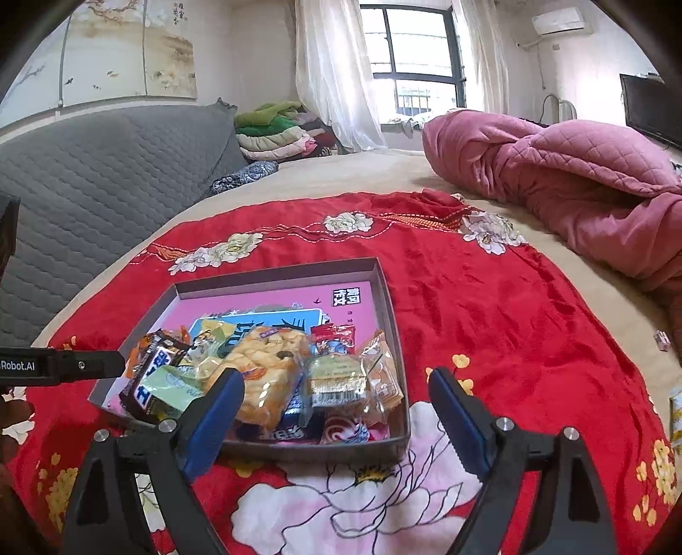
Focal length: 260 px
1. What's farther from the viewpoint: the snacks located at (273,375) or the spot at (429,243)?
The spot at (429,243), it's more distant.
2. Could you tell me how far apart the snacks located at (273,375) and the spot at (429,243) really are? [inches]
Estimated: 13 inches.
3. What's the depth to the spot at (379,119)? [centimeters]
It's about 217 centimeters away.
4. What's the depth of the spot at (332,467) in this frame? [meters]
Looks like 0.15 meters.
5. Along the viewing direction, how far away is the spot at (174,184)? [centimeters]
It's 91 centimeters away.
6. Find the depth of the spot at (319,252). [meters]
The spot at (319,252) sits about 0.40 meters away.
